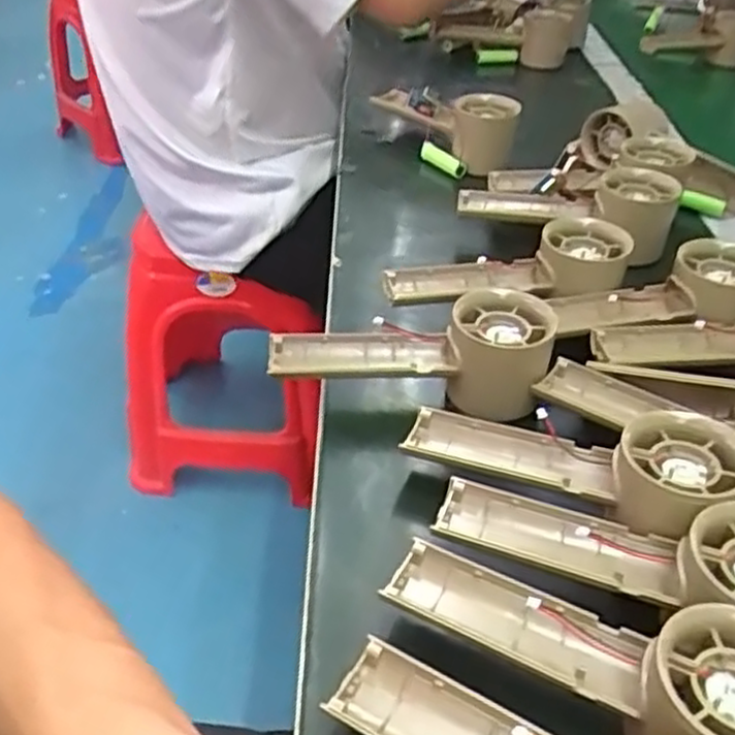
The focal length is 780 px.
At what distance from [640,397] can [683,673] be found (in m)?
0.18

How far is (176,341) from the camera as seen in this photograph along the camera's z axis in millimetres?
1724

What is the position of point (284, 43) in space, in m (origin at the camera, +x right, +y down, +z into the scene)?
(-0.103, -0.401, 0.966)

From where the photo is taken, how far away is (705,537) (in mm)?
318

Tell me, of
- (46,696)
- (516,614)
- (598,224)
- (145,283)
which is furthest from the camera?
(145,283)

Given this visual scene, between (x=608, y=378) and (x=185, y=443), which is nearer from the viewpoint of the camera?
(x=608, y=378)

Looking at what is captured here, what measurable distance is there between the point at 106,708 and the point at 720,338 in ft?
1.26

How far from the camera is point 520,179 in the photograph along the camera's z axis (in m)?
0.63

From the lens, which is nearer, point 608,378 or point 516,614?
point 516,614

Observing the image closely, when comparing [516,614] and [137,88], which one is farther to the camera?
[137,88]

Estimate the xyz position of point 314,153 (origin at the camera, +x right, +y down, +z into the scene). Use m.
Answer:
(-0.069, -0.276, 1.005)

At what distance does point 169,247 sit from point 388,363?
0.78 m

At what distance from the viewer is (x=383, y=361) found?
17.54 inches

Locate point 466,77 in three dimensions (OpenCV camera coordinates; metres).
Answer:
(0.132, -0.388, 1.045)

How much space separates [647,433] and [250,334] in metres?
1.36

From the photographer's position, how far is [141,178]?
3.431 feet

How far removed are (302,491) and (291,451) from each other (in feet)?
0.32

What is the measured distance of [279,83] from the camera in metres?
1.02

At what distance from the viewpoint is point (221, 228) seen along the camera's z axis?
102.8 cm

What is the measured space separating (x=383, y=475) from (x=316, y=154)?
685mm

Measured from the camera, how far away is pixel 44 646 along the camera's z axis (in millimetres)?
264

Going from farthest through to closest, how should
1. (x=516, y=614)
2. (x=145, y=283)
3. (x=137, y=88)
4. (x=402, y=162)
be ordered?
(x=145, y=283) → (x=137, y=88) → (x=402, y=162) → (x=516, y=614)

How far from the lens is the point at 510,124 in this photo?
68.3 cm
